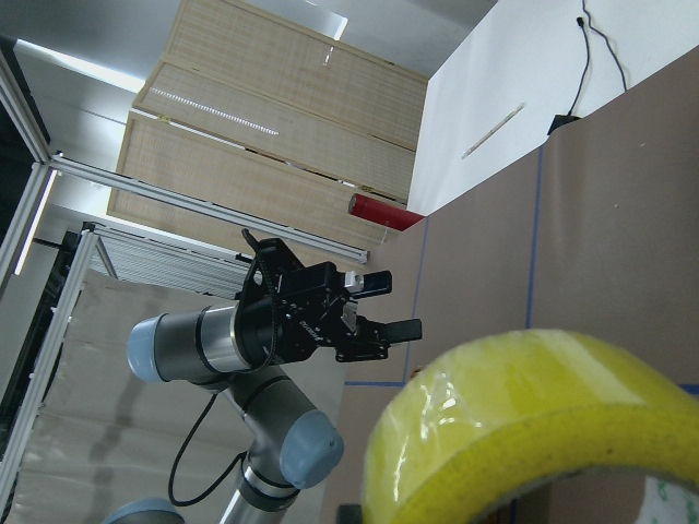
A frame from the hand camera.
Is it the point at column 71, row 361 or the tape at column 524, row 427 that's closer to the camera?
The tape at column 524, row 427.
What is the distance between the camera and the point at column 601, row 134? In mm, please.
706 millimetres.
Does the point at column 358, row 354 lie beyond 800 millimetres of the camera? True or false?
False.
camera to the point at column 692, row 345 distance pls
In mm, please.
497 millimetres.
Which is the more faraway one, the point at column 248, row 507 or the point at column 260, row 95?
The point at column 260, row 95.
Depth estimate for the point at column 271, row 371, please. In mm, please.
636 millimetres.
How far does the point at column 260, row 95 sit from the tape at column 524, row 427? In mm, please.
2209 millimetres.
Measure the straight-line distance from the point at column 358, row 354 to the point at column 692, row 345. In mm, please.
331 millimetres.
